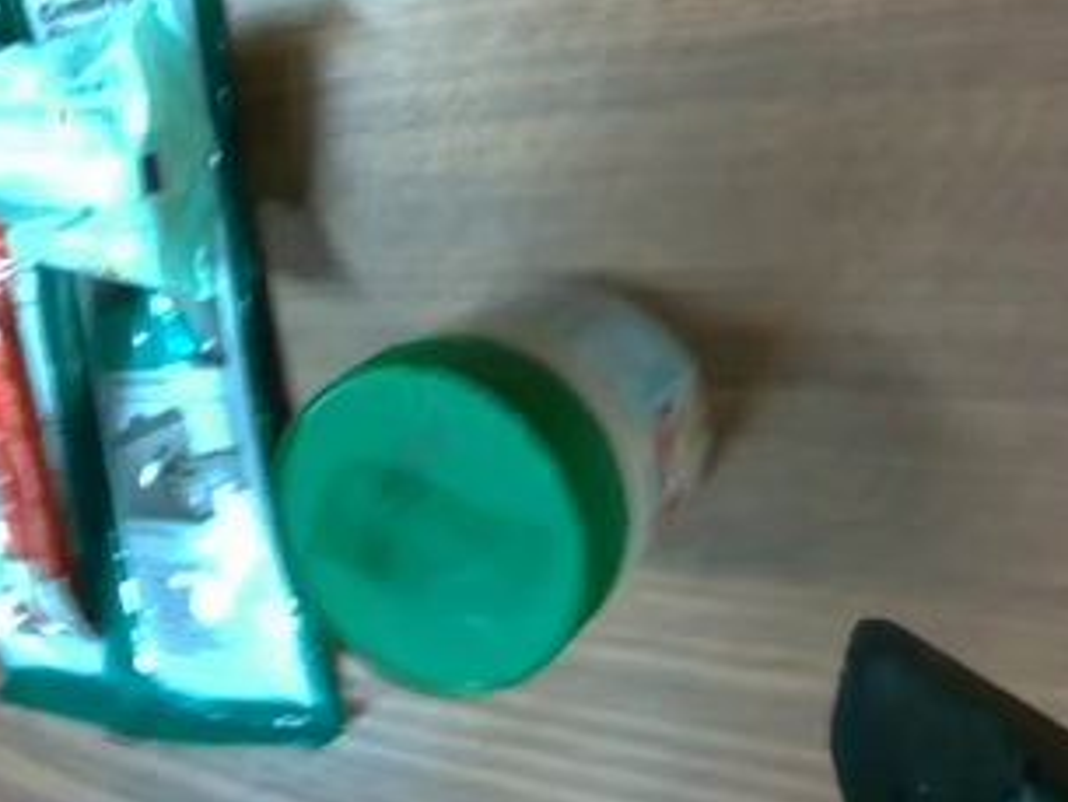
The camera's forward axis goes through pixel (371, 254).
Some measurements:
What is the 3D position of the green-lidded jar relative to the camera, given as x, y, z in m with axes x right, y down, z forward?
(0.021, 0.037, 0.200)

